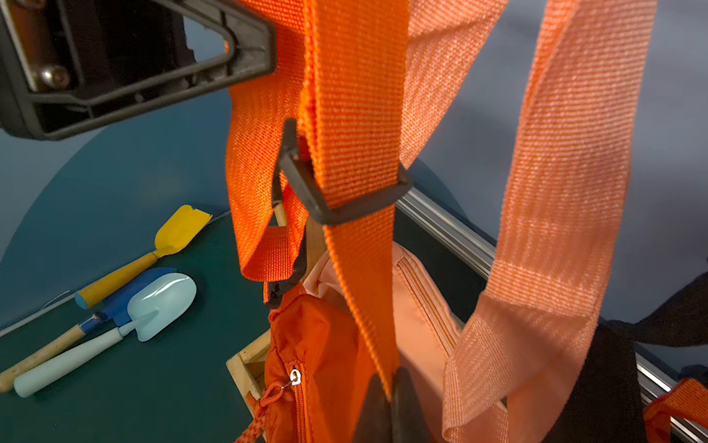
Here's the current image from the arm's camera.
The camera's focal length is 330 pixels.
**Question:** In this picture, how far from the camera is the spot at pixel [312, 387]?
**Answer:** It's about 0.300 m away.

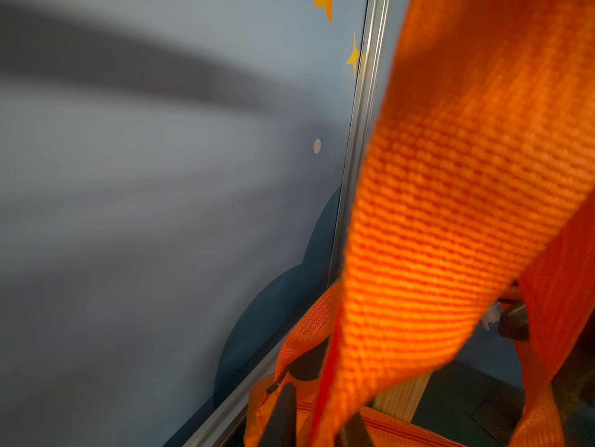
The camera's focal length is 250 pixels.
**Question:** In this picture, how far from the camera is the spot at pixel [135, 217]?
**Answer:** It's about 0.210 m away.

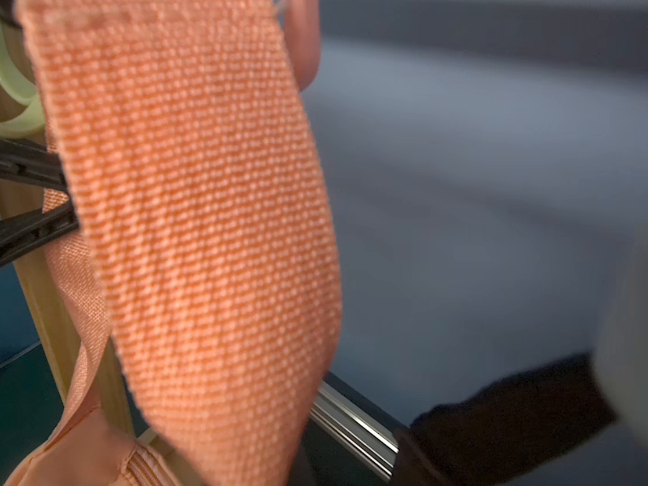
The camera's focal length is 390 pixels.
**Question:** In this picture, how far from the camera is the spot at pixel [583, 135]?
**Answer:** It's about 0.285 m away.

